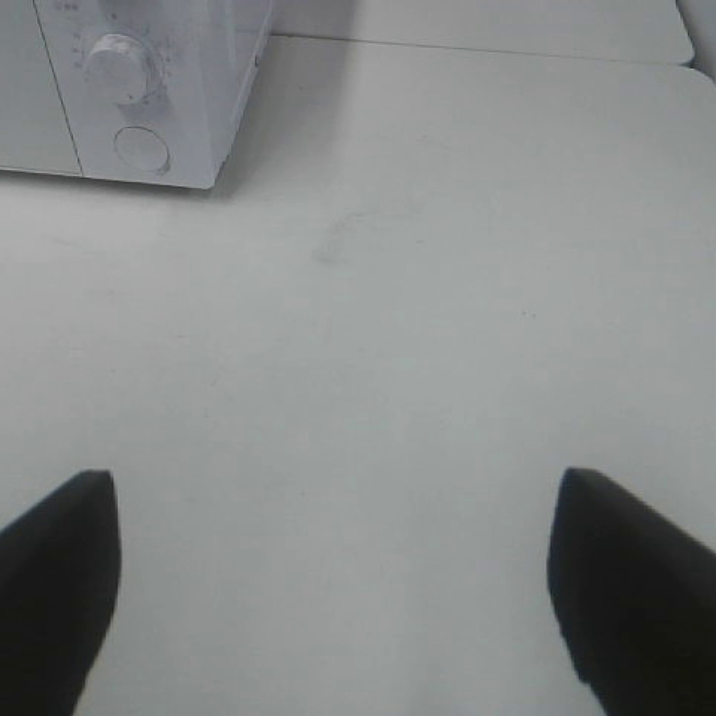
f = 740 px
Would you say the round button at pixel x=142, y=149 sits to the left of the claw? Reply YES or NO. YES.
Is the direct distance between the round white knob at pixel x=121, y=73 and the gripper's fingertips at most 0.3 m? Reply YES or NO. NO.
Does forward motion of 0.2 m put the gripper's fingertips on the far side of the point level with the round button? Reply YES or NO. NO.
